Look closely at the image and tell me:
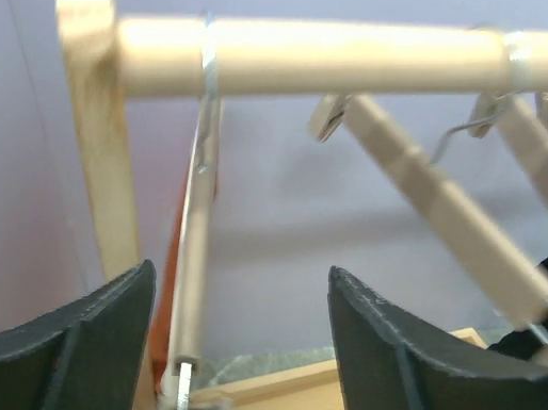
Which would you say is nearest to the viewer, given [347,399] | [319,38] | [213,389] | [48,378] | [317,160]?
[48,378]

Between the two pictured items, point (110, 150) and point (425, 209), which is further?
point (425, 209)

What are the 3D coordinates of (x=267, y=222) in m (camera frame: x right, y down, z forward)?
(-0.009, 0.021, 0.518)

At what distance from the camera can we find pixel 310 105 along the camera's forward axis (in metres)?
0.437

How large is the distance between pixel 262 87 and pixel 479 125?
292 mm

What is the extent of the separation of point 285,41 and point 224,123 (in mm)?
275

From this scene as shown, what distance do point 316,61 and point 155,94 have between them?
0.062 meters

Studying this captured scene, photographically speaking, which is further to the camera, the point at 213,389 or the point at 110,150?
the point at 213,389

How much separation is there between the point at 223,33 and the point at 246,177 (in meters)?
0.323

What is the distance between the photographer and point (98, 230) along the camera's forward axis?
170 mm

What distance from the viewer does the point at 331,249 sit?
0.572m

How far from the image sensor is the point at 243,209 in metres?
0.499

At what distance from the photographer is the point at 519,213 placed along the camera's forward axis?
1.985 feet

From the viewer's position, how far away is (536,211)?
609 millimetres

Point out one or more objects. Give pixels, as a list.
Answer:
- hanger (192, 276)

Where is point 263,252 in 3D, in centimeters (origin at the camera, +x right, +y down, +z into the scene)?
(-1.4, 6.3, 54.9)

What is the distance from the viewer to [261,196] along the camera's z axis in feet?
1.614

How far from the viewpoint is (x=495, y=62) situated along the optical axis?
0.190m
